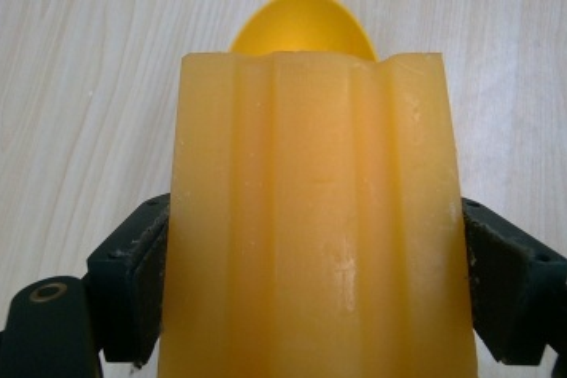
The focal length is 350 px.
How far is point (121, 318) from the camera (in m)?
0.067
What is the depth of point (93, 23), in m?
0.240
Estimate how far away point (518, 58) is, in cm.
20.2
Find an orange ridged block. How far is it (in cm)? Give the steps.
Pixel: (317, 291)
Edge pixels: (171, 217), (461, 217)
Span in pixels = 461 - 171 = 290 px
Real span ≈ 6.7 cm
Depth = focal length · real span / span in pixels = 350 · 6.7 / 290 = 8.1 cm
